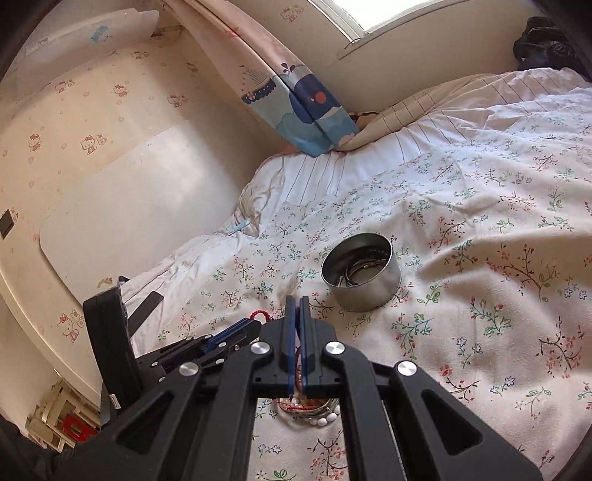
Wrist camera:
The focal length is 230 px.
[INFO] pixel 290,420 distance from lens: 0.176m
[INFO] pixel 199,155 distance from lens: 0.988m
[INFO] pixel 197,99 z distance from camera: 1.031m
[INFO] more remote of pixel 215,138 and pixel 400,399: Pixel 215,138
